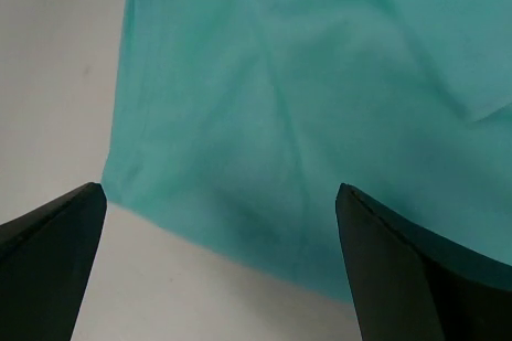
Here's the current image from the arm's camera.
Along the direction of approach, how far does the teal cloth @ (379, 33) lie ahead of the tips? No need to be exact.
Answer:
around 85 mm
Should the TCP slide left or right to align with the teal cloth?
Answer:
right
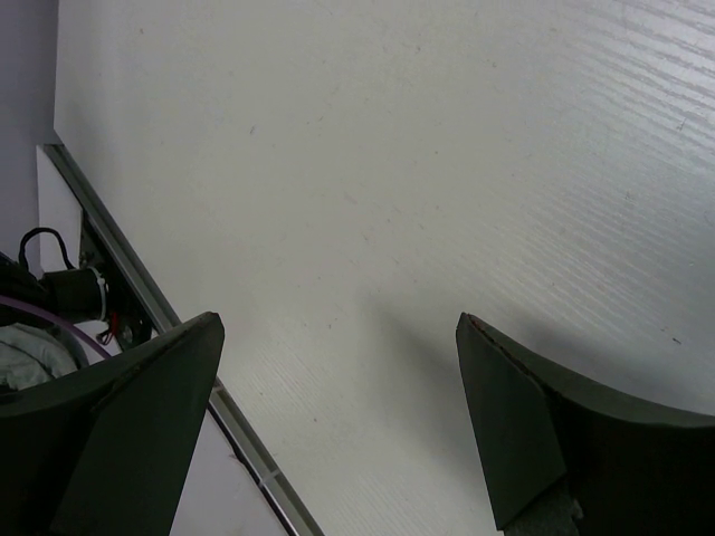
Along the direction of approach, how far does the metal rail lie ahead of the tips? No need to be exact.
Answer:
around 56 mm
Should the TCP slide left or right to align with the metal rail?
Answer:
left
